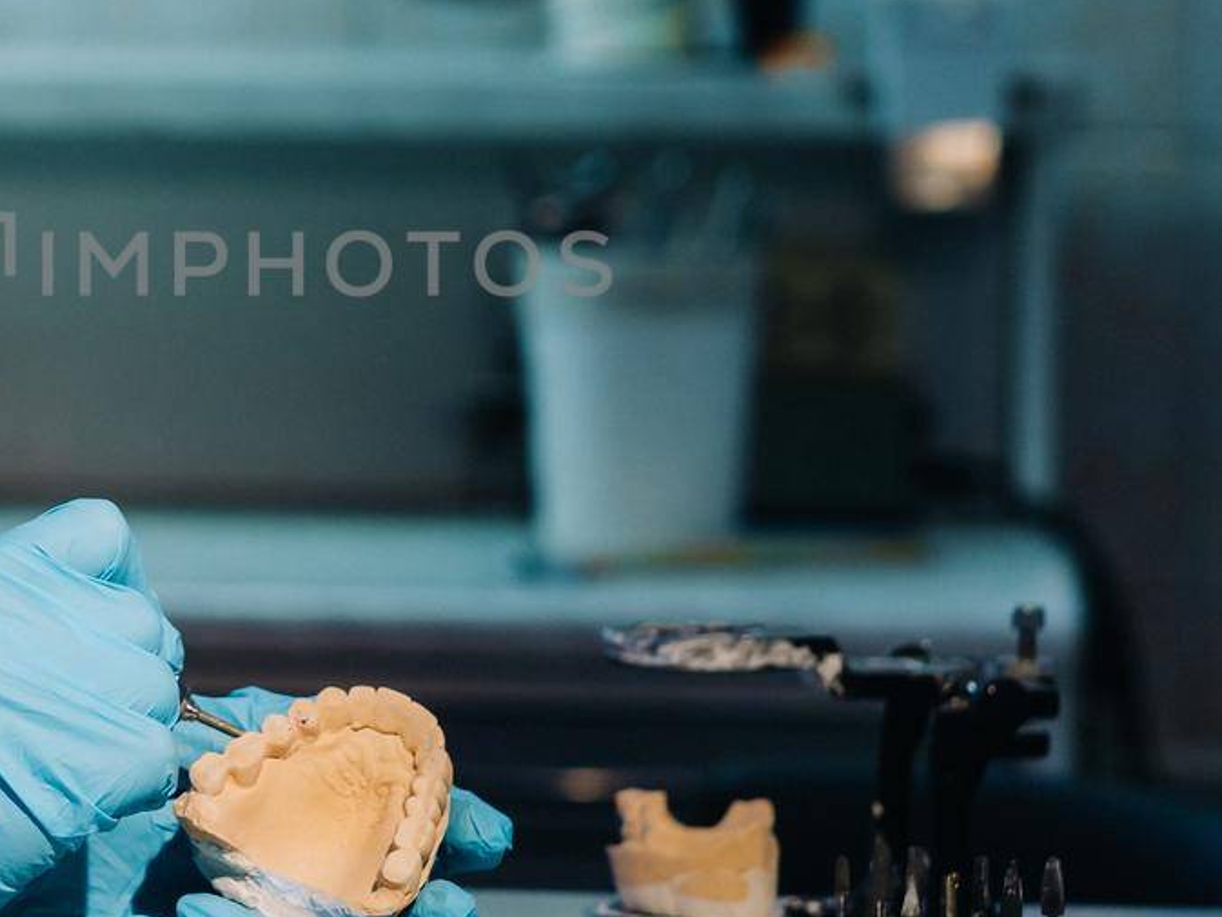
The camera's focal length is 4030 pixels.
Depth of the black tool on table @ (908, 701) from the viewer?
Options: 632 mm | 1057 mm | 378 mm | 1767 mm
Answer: 1057 mm
